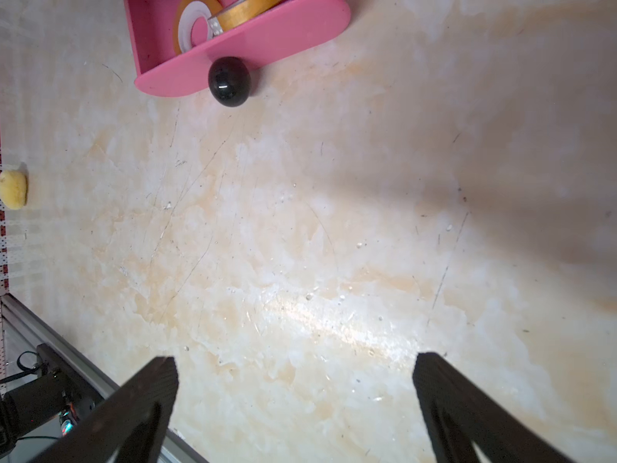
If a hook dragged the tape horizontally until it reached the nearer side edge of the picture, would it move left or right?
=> left
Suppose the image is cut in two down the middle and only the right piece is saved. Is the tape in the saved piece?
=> no
